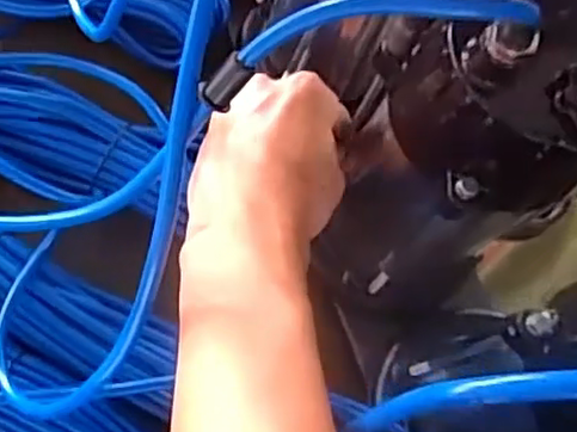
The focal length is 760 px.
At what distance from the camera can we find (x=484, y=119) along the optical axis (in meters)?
0.313

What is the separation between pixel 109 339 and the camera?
438 millimetres

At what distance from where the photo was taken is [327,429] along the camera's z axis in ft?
0.866

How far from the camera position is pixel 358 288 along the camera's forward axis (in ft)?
1.581

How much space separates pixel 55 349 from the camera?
0.431m

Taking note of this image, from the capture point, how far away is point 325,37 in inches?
19.67

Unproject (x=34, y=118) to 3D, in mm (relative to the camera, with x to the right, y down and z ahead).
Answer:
(-167, -64, 477)

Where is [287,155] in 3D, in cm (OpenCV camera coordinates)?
(-0.3, -2.8, 35.9)

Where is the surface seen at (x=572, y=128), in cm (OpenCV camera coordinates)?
(10.2, -3.4, 31.5)

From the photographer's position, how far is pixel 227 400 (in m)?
0.262

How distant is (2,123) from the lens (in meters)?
0.474

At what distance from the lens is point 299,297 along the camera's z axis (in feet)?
1.003
